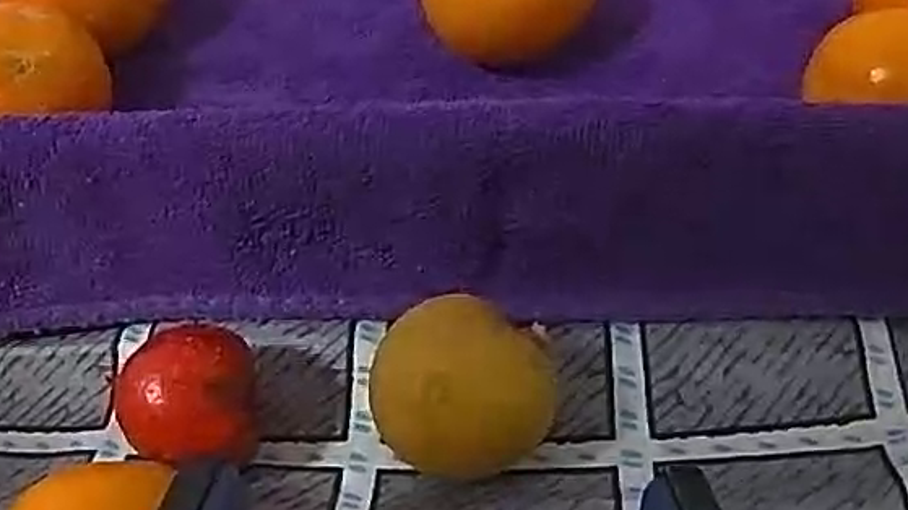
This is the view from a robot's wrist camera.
Suppose the red fruit @ 185,393 is to be moved into the yellow-green fruit @ 462,385's column of the photo. Is the needed shift toward the left?
Answer: no
A speaker who always confuses left and right asks for 'the right one' of the red fruit @ 185,393 and the yellow-green fruit @ 462,385 in this picture. Which do they actually want, the yellow-green fruit @ 462,385 or the red fruit @ 185,393?
Answer: the red fruit
